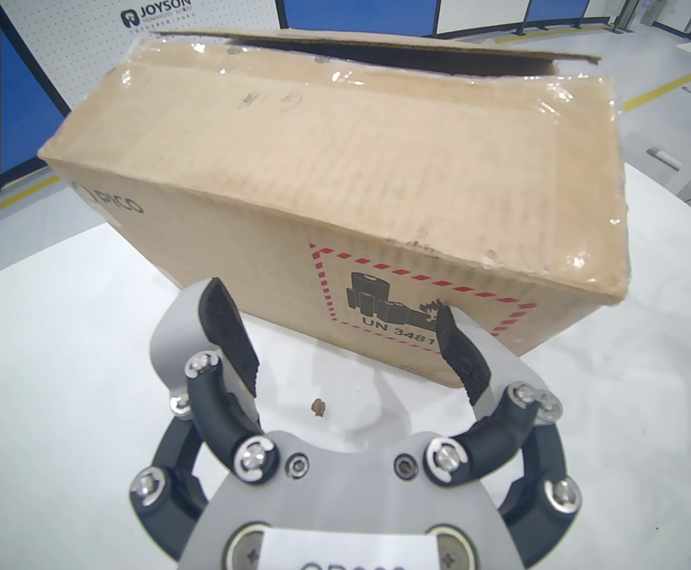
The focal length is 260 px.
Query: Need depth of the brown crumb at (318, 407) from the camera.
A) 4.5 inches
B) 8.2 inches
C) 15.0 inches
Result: B
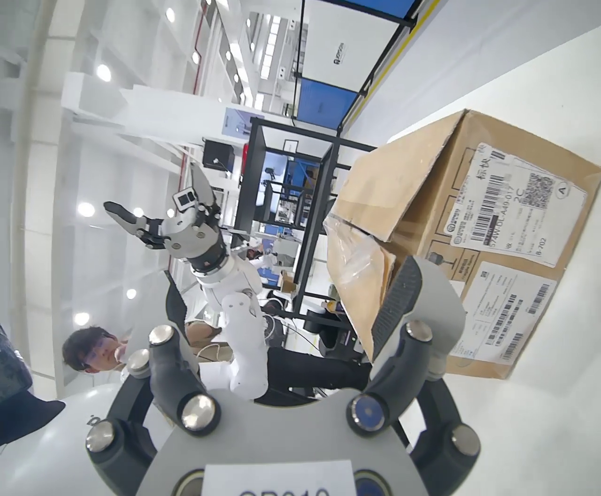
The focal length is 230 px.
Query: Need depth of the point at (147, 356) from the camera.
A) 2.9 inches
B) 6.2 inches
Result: A
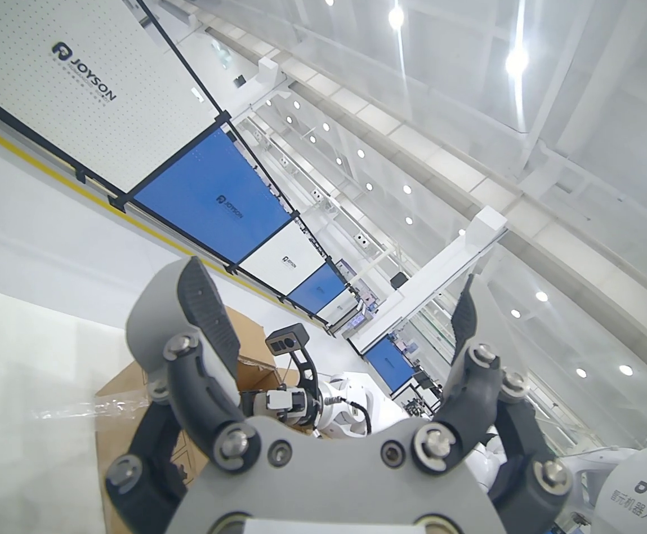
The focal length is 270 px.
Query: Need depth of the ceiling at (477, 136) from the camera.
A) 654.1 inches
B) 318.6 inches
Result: B
